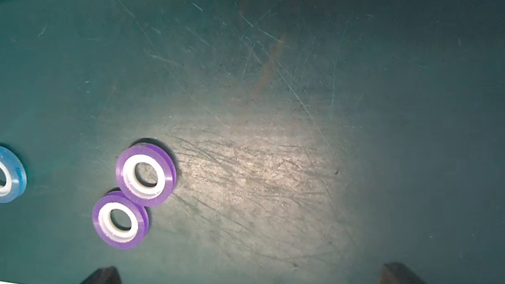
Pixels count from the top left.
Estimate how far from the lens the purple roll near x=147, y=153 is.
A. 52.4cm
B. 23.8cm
B
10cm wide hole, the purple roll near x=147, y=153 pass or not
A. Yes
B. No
A
